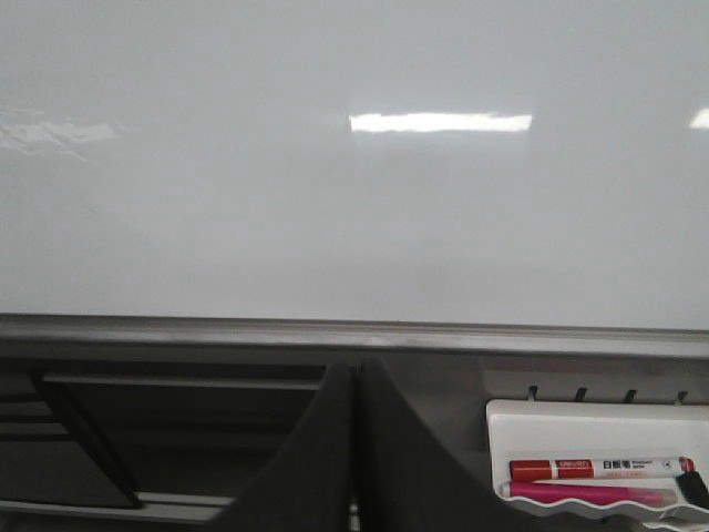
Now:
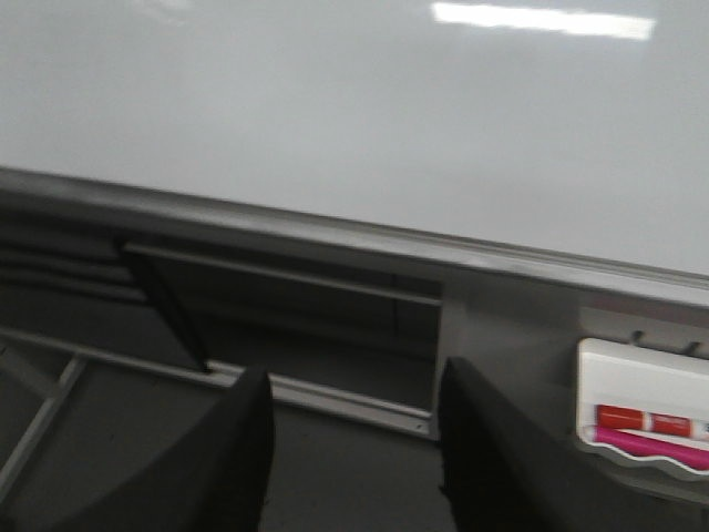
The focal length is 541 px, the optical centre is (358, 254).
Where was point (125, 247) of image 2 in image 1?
[43, 380]
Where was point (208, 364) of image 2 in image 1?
[139, 495]
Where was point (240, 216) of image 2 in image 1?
[157, 330]
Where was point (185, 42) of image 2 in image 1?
[95, 182]
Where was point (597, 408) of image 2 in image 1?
[509, 465]
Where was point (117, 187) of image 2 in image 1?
[34, 319]
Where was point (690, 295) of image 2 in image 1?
[552, 344]
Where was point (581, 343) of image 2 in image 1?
[487, 406]
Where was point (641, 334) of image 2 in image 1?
[536, 388]
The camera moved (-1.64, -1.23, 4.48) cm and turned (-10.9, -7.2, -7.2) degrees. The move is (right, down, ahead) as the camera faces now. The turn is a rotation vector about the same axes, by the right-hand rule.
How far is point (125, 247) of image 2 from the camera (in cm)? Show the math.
Same point in image 1: (43, 380)
Lens distortion: small
Without the rotation = (43, 380) rotated by (10.9, 7.2, 7.2) degrees = (127, 238)
Disparity in y = 238 - 247 = -9 px, too small to triangulate
Depth: about 50.9 cm
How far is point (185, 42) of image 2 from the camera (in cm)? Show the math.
Same point in image 1: (95, 182)
Lens distortion: small
Without the rotation = (95, 182) rotated by (10.9, 7.2, 7.2) degrees = (181, 51)
Disparity in y = 51 - 42 = 9 px, too small to triangulate
Depth: about 33.3 cm
